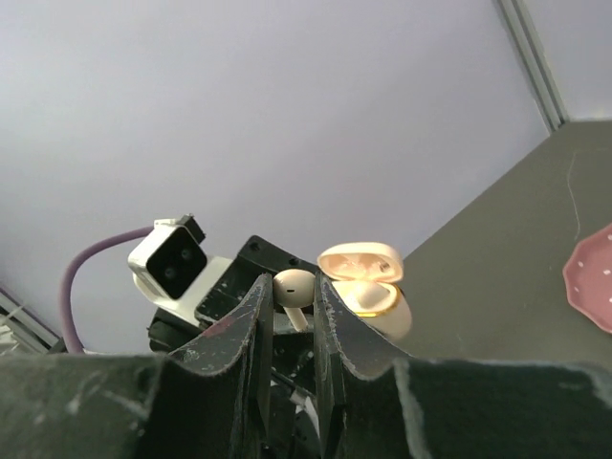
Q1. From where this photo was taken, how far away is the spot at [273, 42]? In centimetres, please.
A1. 61.9

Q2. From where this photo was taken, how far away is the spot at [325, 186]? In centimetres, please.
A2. 69.9

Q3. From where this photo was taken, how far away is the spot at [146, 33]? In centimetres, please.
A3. 56.7

